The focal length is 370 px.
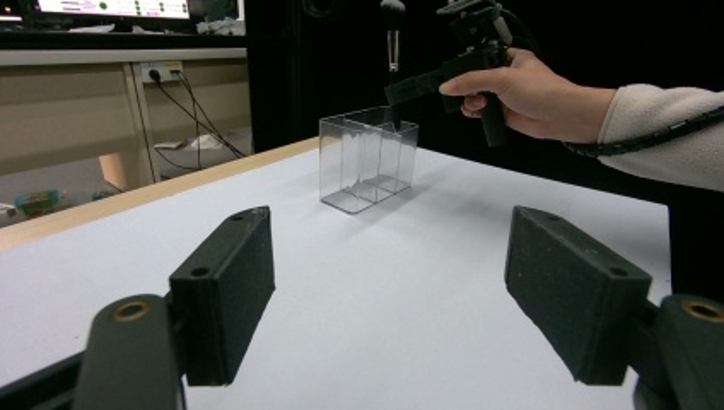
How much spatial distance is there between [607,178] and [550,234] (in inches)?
42.49

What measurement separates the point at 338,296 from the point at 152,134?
1639 millimetres

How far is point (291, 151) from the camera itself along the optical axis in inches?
26.84

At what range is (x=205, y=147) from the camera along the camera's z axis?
2276mm

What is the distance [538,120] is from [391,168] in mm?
171

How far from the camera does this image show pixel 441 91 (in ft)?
1.331

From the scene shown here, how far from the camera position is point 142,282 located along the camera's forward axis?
1.003ft

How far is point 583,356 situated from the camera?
2.91 inches

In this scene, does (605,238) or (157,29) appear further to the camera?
(157,29)

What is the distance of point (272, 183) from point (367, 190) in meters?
0.143

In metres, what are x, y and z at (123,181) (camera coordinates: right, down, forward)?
(-1.202, -0.116, 1.858)

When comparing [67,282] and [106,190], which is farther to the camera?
[106,190]

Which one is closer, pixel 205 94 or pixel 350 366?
pixel 350 366

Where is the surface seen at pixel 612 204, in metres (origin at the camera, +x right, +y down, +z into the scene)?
(0.342, -0.001, 0.503)

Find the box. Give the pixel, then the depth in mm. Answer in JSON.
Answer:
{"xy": [367, 158], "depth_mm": 416}

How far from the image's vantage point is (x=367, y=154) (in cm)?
41.4

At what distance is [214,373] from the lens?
0.071 metres

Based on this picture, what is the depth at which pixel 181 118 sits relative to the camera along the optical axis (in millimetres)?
1680
